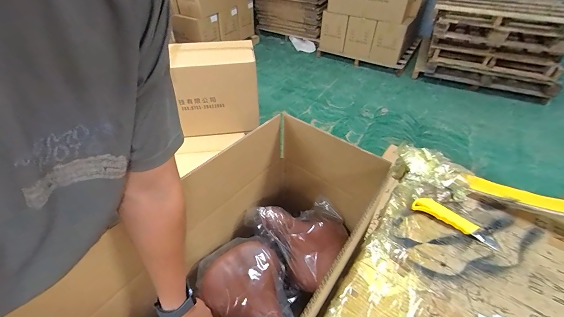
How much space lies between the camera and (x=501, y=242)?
0.552m

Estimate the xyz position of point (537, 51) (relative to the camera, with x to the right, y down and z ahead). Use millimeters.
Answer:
(1940, -809, 2021)

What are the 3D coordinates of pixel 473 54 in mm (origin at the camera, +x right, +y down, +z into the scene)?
(1537, -839, 2142)

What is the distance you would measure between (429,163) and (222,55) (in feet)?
3.298

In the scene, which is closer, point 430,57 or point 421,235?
point 421,235

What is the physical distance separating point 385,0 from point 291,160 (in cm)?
230.6

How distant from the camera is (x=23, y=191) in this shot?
23.8 centimetres

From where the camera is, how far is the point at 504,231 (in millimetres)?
565

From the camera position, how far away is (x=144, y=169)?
0.346 meters

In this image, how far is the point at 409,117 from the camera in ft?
7.062

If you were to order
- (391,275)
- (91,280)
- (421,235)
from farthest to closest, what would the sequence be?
1. (421,235)
2. (391,275)
3. (91,280)

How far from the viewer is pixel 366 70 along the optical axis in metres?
2.656

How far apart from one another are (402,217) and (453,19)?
217.5 centimetres

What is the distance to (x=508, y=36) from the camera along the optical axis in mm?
2025

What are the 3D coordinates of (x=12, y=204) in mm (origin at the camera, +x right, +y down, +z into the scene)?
(-238, 40, 235)

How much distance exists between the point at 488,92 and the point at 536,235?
2.186 meters

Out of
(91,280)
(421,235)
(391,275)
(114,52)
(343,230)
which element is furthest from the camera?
(343,230)

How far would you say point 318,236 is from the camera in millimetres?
667

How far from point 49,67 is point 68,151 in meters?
0.093

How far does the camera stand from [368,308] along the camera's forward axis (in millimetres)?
467

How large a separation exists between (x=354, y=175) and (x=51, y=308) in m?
0.593

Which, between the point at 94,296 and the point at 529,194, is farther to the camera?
the point at 529,194

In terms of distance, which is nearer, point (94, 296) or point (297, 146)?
point (94, 296)
